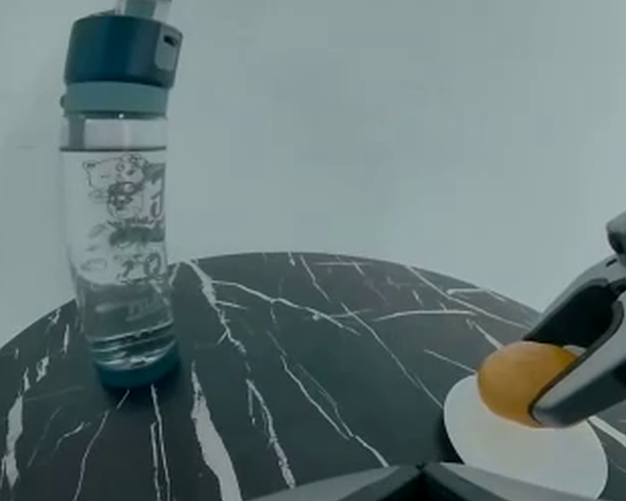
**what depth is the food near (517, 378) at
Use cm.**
15.5

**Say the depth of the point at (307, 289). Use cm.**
41.7

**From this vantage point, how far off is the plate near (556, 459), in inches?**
5.9

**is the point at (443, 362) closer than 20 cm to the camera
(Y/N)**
N.

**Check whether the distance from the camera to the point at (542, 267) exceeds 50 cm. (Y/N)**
Y.

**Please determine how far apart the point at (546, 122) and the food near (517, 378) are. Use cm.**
71.6

